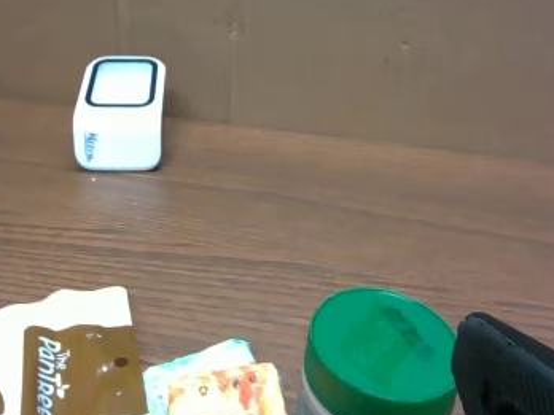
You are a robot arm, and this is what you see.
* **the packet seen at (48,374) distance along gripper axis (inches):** 5.1
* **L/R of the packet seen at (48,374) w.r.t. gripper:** left
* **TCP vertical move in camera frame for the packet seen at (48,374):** down
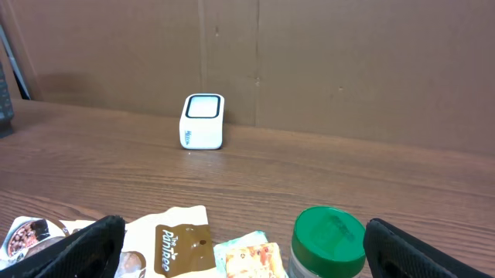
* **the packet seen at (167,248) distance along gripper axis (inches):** 5.1
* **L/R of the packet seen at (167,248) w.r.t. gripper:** left
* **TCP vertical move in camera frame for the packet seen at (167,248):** down
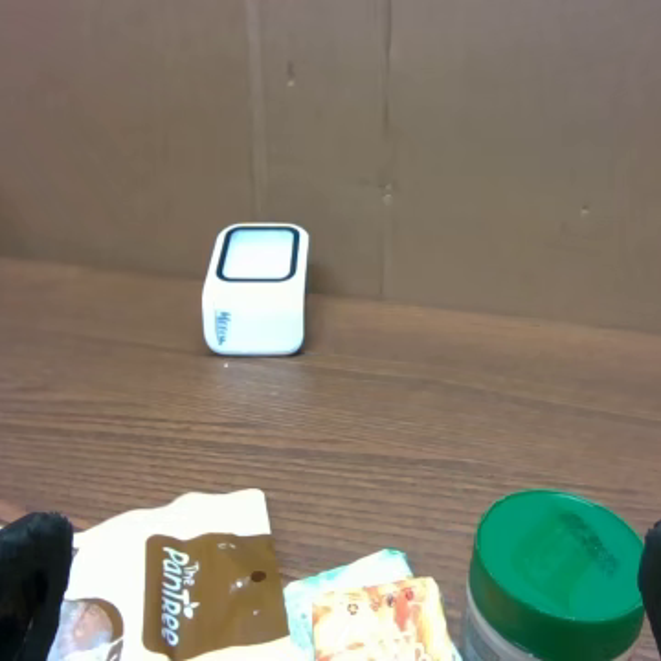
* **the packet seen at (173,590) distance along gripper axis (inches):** 5.1
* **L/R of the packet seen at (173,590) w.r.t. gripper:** left
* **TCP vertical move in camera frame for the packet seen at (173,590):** down
